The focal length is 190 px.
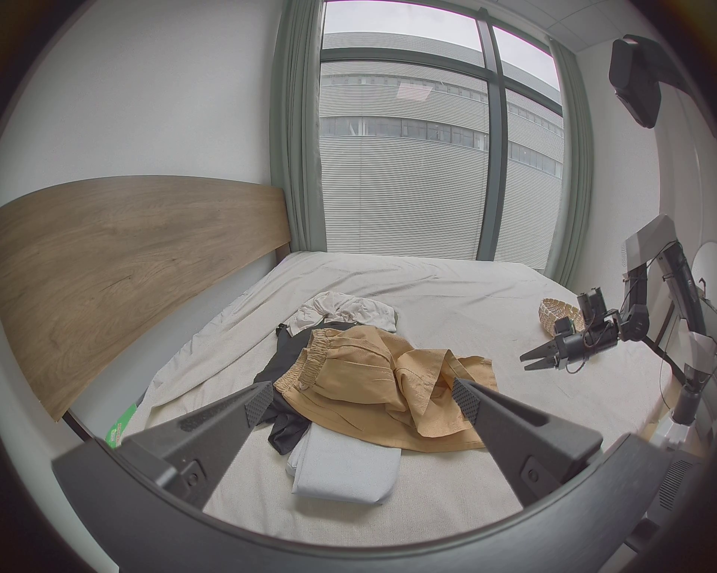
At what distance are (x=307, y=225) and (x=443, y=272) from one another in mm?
967

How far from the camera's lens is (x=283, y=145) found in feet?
3.540

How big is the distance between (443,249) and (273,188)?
134.2 centimetres

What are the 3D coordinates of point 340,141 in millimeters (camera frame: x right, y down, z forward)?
(-136, -1071, 1216)

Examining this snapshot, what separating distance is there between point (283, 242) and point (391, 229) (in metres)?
0.799

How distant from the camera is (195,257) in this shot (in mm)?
519

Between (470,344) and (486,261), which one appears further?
(486,261)

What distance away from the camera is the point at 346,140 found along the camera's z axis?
1214 millimetres

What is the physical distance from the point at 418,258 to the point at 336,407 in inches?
48.26

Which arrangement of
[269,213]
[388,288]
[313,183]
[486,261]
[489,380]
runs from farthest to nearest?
[486,261] → [313,183] → [269,213] → [388,288] → [489,380]

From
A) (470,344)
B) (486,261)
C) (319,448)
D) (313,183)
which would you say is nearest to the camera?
(319,448)

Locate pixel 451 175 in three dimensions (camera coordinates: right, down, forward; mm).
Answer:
(718, -864, 1286)

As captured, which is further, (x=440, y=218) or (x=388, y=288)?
(x=440, y=218)

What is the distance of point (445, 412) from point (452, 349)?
21.9cm

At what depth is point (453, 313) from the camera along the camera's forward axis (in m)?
0.663

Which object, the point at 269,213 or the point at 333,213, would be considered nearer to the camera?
the point at 269,213

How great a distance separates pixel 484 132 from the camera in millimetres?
1132

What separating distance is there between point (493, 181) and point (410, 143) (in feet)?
2.375

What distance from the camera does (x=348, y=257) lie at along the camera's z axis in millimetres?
1283

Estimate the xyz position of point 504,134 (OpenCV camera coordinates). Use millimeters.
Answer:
(1132, -1182, 1022)

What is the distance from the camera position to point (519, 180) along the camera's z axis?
116.8cm

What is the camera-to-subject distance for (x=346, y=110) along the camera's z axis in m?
1.124

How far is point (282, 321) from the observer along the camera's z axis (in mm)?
597
